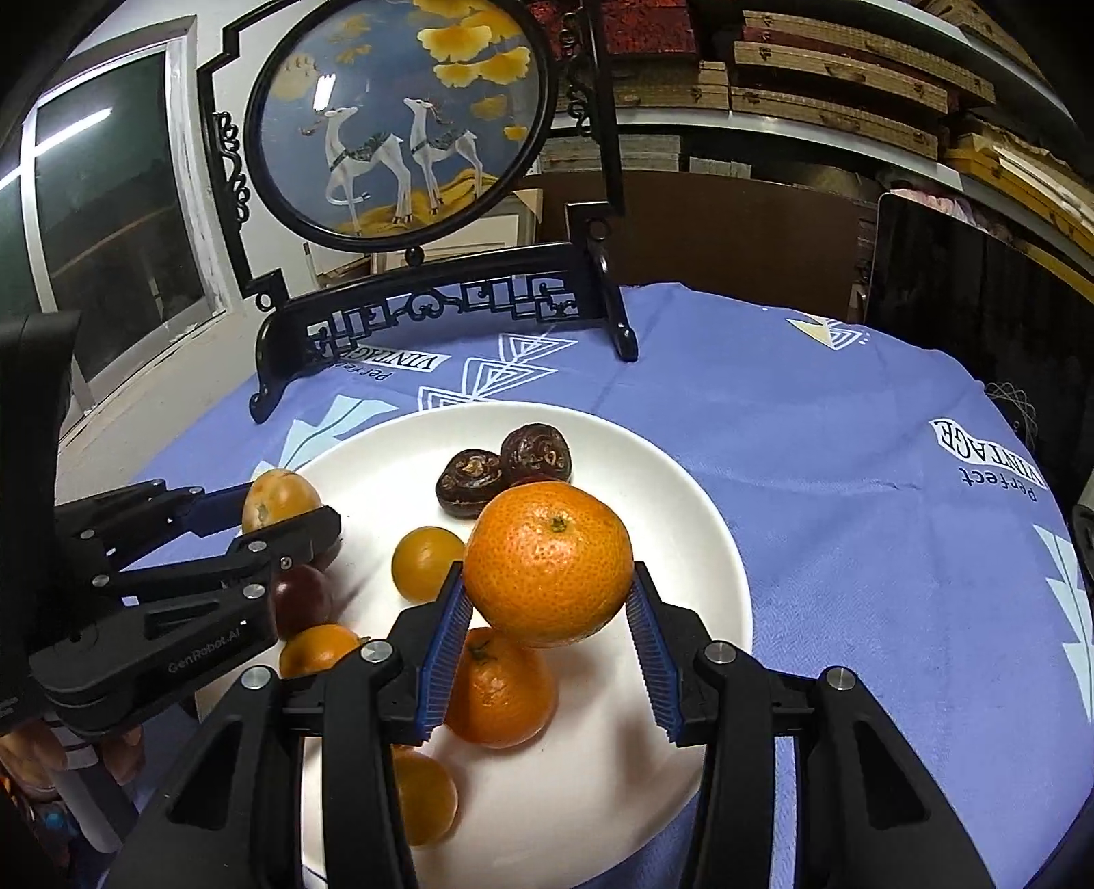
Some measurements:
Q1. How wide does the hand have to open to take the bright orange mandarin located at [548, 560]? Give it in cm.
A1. roughly 4.2 cm

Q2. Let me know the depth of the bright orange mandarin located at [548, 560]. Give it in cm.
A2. 9.5 cm.

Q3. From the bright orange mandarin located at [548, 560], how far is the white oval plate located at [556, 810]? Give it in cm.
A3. The distance is about 9.9 cm.

